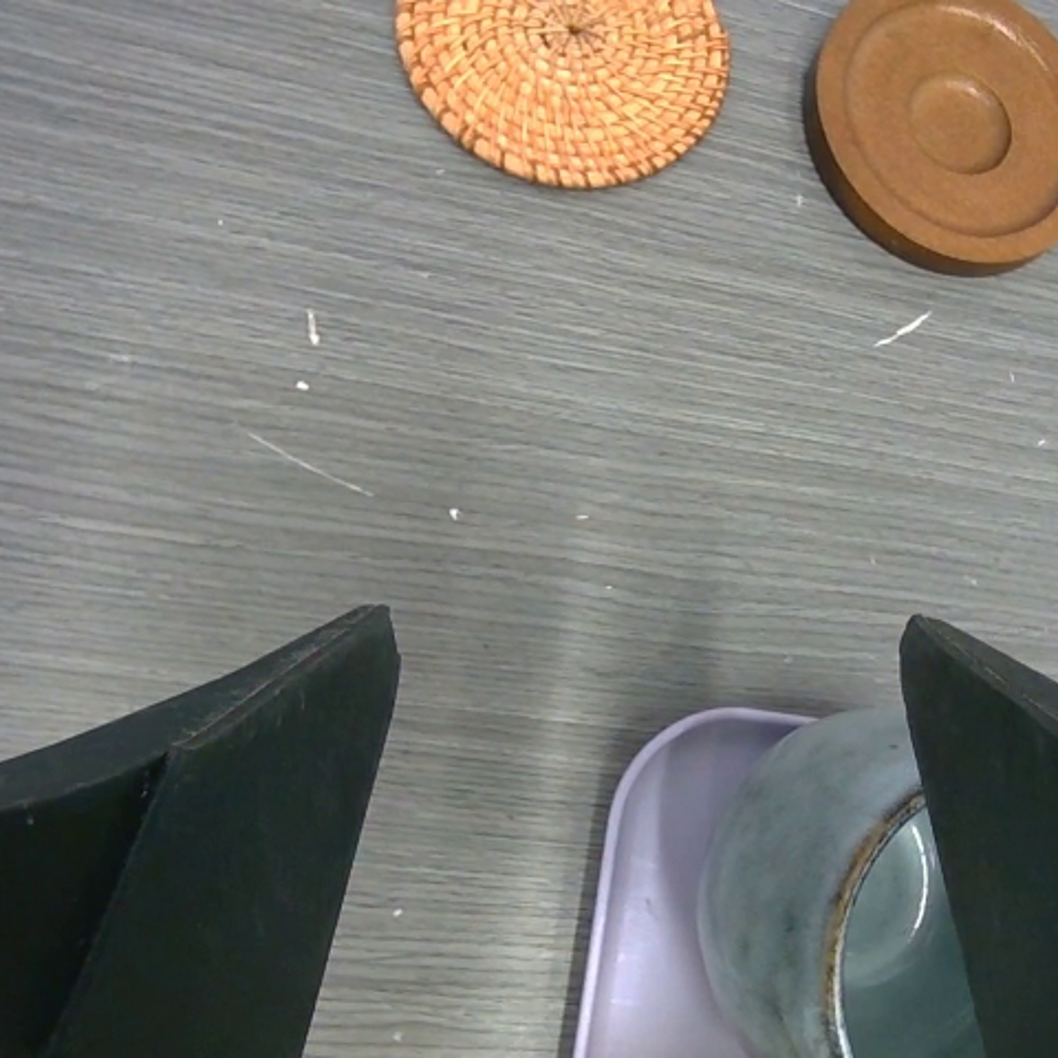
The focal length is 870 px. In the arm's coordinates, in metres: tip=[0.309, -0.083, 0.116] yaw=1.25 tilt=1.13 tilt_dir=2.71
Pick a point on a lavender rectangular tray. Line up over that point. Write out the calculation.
Lavender rectangular tray: at (646, 1003)
Where the gripper would land: (567, 672)
Gap right in the image ≈ 0.023 m
Gap up in the image ≈ -0.088 m
Image right, in the arm's axes = (cos(yaw), sin(yaw)) = (cos(1.25), sin(1.25)) = (0.315, 0.949)
Image up, in the arm's axes = (-sin(yaw), cos(yaw)) = (-0.949, 0.315)
Move = gap right · image right + gap up · image up = 0.023 · (0.315, 0.949) + (-0.088) · (-0.949, 0.315) = (0.091, -0.006) m
Goal = tip + move = (0.309, -0.083) + (0.091, -0.006) = (0.400, -0.089) m
Distance to move = √(0.091² + (-0.006)²) = 0.091 m
Lined up before the move (within 0.02 m)? 0.091 ≥ 0.02, so no
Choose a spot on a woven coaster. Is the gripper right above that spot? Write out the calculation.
Woven coaster: at (574, 93)
Where the gripper would land: (567, 672)
Gap right in the image ≈ -0.006 m
Gap up in the image ≈ 0.179 m
Image right, in the arm's axes = (cos(yaw), sin(yaw)) = (cos(1.25), sin(1.25)) = (0.315, 0.949)
Image up, in the arm's axes = (-sin(yaw), cos(yaw)) = (-0.949, 0.315)
Move = gap right · image right + gap up · image up = -0.006 · (0.315, 0.949) + 0.179 · (-0.949, 0.315) = (-0.172, 0.051) m
Goal = tip + move = (0.309, -0.083) + (-0.172, 0.051) = (0.137, -0.032) m
Distance to move = √((-0.172)² + 0.051²) = 0.179 m
Lined up (within 0.02 m)? 0.179 ≥ 0.02, so no
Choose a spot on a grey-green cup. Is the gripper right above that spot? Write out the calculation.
Grey-green cup: at (832, 957)
Where the gripper would land: (567, 672)
Gap right in the image ≈ 0.038 m
Gap up in the image ≈ -0.058 m
Image right, in the arm's axes = (cos(yaw), sin(yaw)) = (cos(1.25), sin(1.25)) = (0.315, 0.949)
Image up, in the arm's axes = (-sin(yaw), cos(yaw)) = (-0.949, 0.315)
Move = gap right · image right + gap up · image up = 0.038 · (0.315, 0.949) + (-0.058) · (-0.949, 0.315) = (0.067, 0.018) m
Goal = tip + move = (0.309, -0.083) + (0.067, 0.018) = (0.376, -0.065) m
Distance to move = √(0.067² + 0.018²) = 0.069 m
Lined up (within 0.02 m)? 0.069 ≥ 0.02, so no
